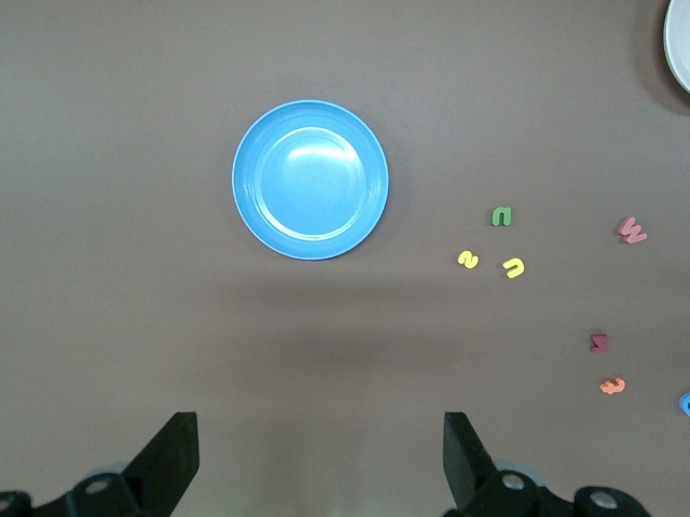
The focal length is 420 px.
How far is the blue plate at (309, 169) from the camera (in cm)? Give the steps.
Actual size ≈ 19.6 cm
Edges: (309, 100), (309, 259)
Size in pixels = 259 - 100 = 159 px
Distance = focal length · actual size / size in pixels = 420 · 19.6 / 159 = 51.8 cm
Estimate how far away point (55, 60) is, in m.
0.527
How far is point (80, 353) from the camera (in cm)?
59.7
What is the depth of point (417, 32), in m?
0.510
